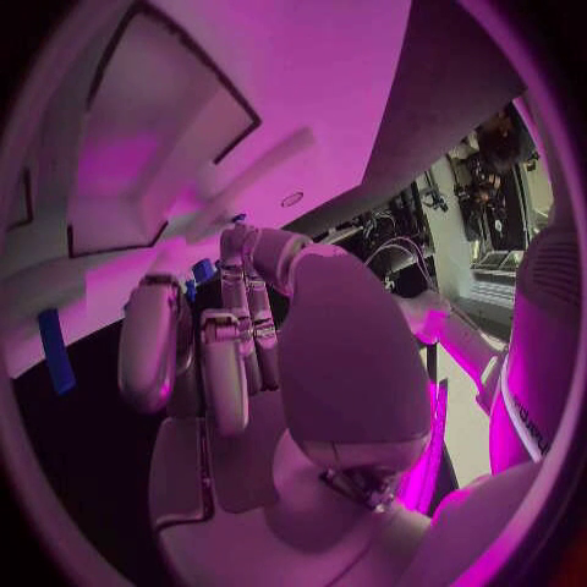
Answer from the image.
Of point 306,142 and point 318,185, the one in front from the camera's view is point 306,142.
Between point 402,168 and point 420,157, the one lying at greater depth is point 402,168.
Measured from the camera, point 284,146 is 3 inches away.
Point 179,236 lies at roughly 4 inches from the camera.
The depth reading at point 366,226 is 51 inches.
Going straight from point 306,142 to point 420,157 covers 9 inches.
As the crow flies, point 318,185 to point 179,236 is 5 inches.
